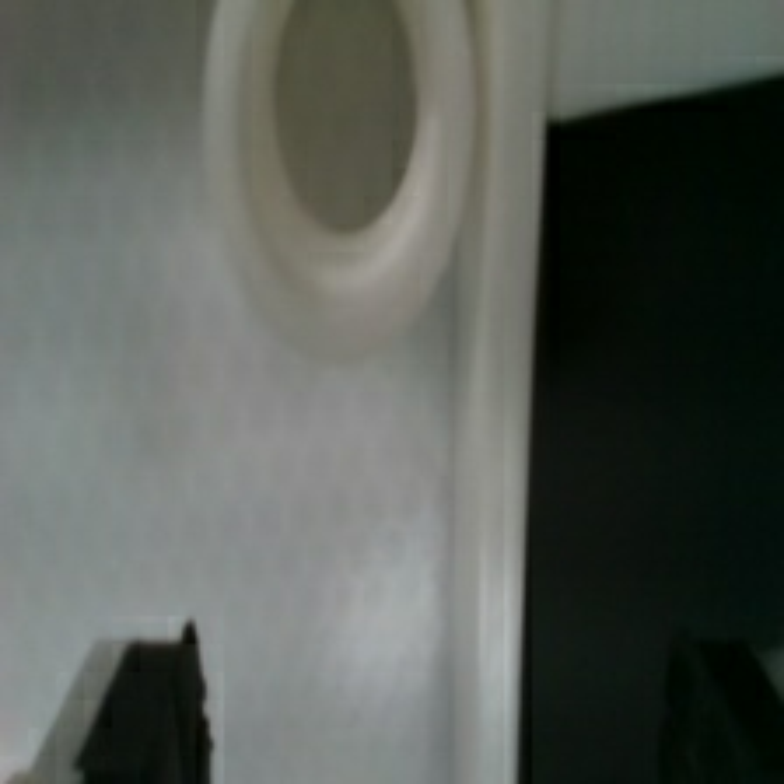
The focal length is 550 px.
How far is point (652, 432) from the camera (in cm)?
11.2
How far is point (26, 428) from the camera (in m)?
0.102
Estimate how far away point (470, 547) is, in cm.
11.3
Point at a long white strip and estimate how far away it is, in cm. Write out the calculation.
Pixel: (498, 250)
Edges: (460, 390), (530, 392)
Apparent size = √((530 - 460)² + (392 - 390)²) = 70 px
True size ≈ 1.3 cm
Distance from the camera = focal length · true size / apparent size = 550 · 1.3 / 70 = 10.2 cm
